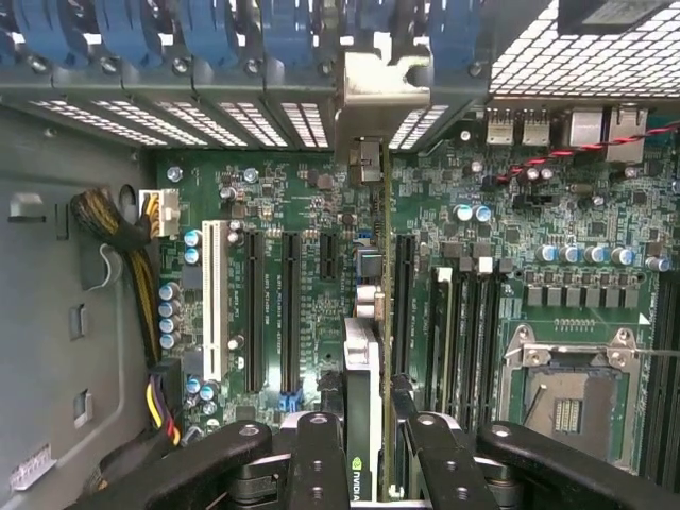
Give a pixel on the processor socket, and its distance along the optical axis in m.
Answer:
(568, 384), 0.232 m

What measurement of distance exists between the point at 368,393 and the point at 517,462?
49mm

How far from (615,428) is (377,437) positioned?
0.606ft

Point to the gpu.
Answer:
[361, 362]

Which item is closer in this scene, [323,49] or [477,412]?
[323,49]

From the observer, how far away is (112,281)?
0.624ft

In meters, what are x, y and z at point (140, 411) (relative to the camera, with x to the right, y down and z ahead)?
(-0.110, 0.084, 0.230)

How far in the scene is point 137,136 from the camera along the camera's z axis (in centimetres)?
18.8

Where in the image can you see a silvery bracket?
(367, 89)

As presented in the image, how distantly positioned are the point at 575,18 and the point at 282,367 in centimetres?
20.0

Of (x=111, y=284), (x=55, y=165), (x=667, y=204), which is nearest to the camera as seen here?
(x=55, y=165)

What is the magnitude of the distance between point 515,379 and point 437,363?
1.97 inches

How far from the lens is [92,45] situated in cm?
11.3

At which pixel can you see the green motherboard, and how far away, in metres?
(531, 213), 0.226 metres

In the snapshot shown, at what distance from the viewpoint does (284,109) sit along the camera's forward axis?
0.139 metres

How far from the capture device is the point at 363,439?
0.129m

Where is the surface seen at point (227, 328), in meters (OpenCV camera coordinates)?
(-0.062, 0.038, 0.233)

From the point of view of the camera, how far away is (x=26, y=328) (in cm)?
14.8

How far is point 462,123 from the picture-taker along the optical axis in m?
0.215

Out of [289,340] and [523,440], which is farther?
[289,340]

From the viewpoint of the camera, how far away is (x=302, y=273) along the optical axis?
231 mm
